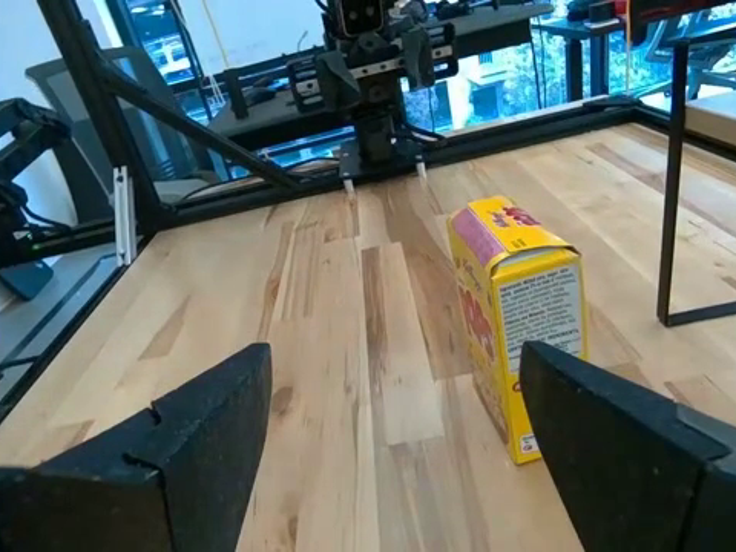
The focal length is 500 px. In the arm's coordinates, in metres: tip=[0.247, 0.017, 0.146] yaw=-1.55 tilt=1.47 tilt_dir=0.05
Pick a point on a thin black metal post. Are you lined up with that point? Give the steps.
Thin black metal post: at (680, 52)
Spot straight below the gripper: below the picture
Error right in the picture ≈ 0.165 m
Error up in the picture ≈ 0.193 m
Picture right, in the arm's axes = (cos(yaw), sin(yaw)) = (cos(-1.55), sin(-1.55)) = (0.021, -1.000)
Picture up, in the arm's axes = (-sin(yaw), cos(yaw)) = (1.000, 0.021)
Move = error right × picture right + error up × picture up = 0.165 × (0.021, -1.000) + 0.193 × (1.000, 0.021) = (0.196, -0.161) m
Target = tip + move = (0.247, 0.017) + (0.196, -0.161) = (0.443, -0.144) m
Distance to move = √(0.196² + (-0.161)²) = 0.254 m
Lined up (within 0.02 m)? 0.254 ≥ 0.02, so no
